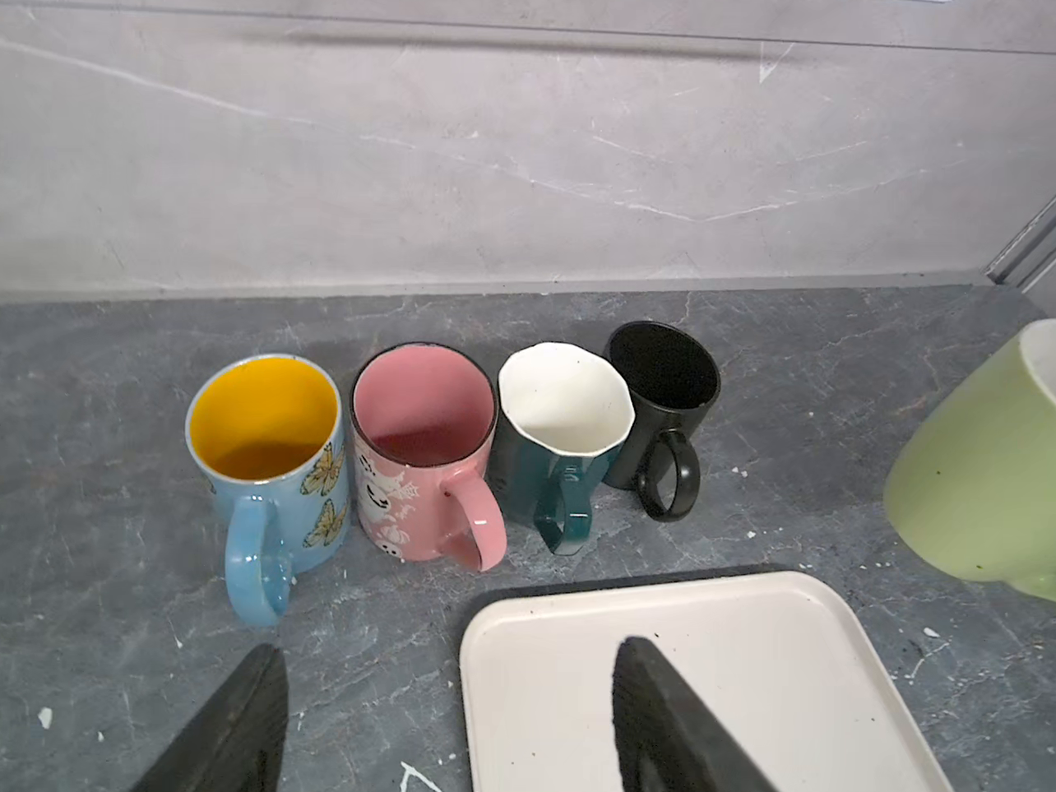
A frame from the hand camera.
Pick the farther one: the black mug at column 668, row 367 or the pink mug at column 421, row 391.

the black mug

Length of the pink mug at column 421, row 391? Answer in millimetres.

approximately 131 millimetres

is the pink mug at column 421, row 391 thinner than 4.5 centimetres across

no

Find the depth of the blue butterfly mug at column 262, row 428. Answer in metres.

approximately 0.362 metres

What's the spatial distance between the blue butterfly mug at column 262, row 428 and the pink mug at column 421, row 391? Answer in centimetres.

approximately 10.7 centimetres

